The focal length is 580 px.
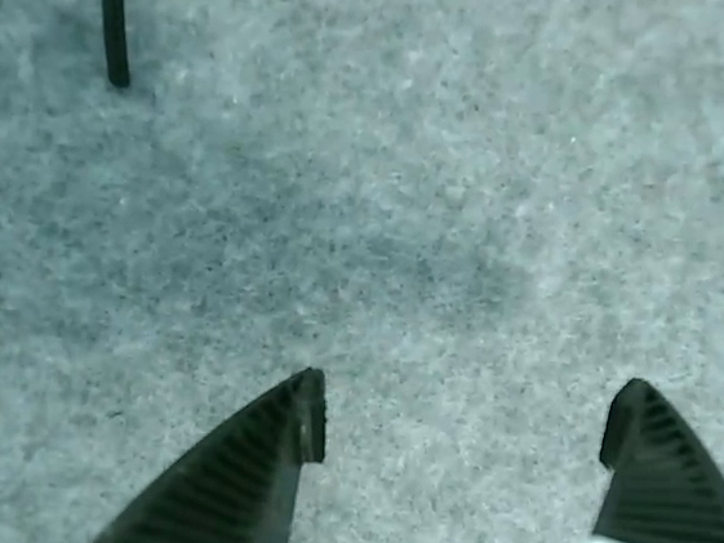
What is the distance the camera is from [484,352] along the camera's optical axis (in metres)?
0.15

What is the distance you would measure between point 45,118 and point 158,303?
0.05 metres

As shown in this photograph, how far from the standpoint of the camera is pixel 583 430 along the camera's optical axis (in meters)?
0.15

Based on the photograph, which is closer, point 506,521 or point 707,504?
point 707,504

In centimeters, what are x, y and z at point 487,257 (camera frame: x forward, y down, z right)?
(14.5, -0.4, 3.1)

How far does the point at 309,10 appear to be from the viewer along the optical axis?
0.460 ft

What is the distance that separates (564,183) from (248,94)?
3.19 inches

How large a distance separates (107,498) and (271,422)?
7.1 cm

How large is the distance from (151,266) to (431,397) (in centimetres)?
7.7

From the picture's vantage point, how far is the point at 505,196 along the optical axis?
144mm

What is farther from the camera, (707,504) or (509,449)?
(509,449)

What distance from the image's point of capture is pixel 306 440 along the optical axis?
11.2cm

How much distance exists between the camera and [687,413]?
15.2 centimetres

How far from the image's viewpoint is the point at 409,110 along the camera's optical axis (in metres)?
0.14

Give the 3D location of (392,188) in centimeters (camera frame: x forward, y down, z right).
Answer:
(14.3, -2.0, 0.8)

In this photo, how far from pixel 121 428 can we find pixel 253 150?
7.7 centimetres

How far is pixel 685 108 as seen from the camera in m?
0.15

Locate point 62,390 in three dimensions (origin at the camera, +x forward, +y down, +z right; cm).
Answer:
(14.6, 2.9, -7.4)

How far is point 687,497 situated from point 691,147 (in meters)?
0.10

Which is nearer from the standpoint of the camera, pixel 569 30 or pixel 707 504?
pixel 707 504

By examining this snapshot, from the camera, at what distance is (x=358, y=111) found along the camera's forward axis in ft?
0.47
